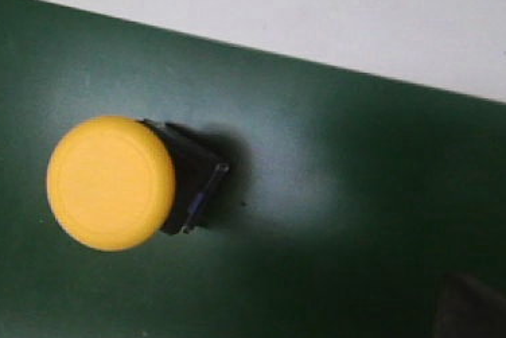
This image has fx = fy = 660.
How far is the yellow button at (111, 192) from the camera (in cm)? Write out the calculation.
True size ~ 3.7 cm
Endpoints: (111, 116), (111, 249)
Size in the image = 249 - 116 = 133 px
Depth = focal length * true size / size in the image = 660 * 3.7 / 133 = 18.4 cm
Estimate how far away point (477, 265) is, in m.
0.234
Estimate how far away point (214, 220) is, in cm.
25.6
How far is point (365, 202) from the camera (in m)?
0.243
